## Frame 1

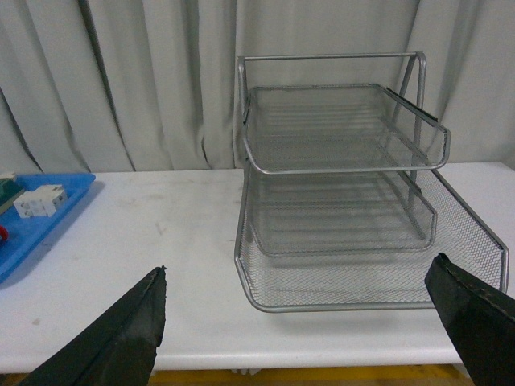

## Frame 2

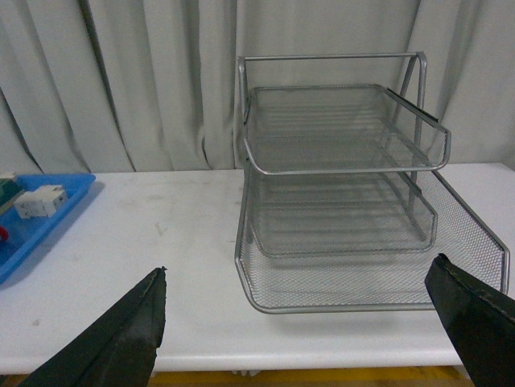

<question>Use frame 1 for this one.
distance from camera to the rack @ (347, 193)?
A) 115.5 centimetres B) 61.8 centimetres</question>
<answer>B</answer>
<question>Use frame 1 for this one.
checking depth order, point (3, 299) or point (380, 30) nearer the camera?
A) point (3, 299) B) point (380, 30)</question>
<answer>A</answer>
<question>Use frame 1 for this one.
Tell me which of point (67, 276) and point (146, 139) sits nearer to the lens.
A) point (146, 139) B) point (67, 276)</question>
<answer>B</answer>
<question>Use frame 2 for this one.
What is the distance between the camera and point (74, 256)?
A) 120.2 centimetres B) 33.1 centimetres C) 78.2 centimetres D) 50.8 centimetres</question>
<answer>D</answer>
